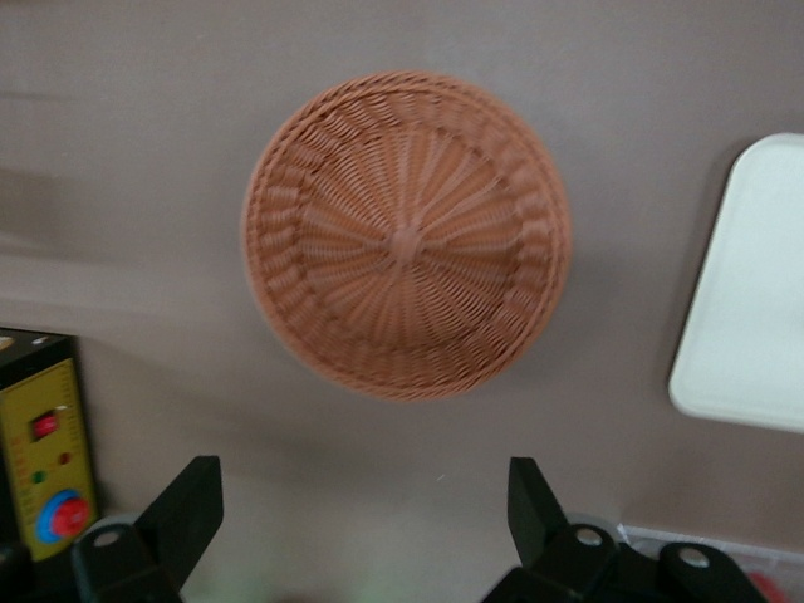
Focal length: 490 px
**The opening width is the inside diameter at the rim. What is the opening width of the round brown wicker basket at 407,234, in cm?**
28cm.

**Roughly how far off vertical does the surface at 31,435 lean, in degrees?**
1°.

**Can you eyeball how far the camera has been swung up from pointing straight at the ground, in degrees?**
18°.

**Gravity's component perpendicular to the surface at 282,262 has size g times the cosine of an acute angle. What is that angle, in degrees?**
56°.

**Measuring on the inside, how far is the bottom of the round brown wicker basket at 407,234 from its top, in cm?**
5cm.

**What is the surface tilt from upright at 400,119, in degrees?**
40°.

